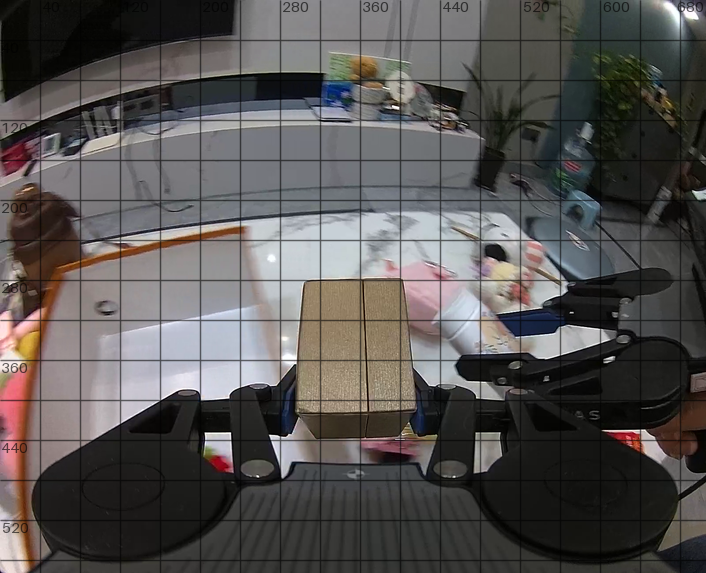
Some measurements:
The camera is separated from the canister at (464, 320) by 20 cm.
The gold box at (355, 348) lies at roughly 12 cm from the camera.
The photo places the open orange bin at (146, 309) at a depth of 31 cm.
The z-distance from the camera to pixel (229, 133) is 111 cm.
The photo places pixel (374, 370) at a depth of 11 cm.
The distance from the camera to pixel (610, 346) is 13 cm.
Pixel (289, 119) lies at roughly 122 cm from the camera.
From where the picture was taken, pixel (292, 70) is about 121 cm away.
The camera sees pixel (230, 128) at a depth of 111 cm.
